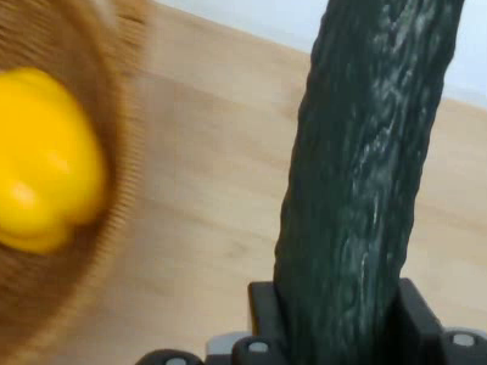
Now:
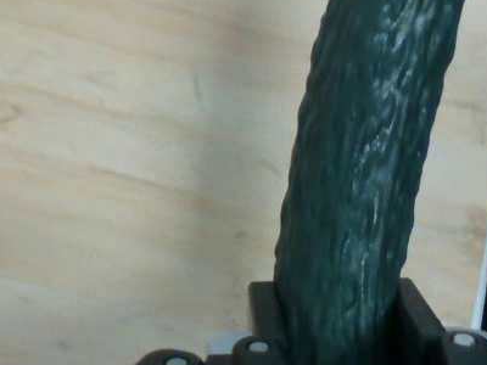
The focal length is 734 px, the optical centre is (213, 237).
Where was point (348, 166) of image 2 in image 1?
moved
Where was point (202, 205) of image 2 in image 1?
hidden
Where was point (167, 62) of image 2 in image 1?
hidden
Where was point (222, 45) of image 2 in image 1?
hidden
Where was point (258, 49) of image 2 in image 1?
hidden
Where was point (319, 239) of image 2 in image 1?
moved
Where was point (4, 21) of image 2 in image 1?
[227, 196]
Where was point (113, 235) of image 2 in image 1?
hidden
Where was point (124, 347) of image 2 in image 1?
out of view
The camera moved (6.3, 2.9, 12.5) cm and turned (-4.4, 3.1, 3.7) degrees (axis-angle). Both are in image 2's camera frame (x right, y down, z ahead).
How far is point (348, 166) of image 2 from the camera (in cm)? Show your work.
Same point in image 1: it moved, so can't triangulate
Estimated depth ≈ 17.0 cm
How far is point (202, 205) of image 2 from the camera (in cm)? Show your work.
Same point in image 1: hidden, so can't triangulate
Estimated depth ≈ 27.9 cm
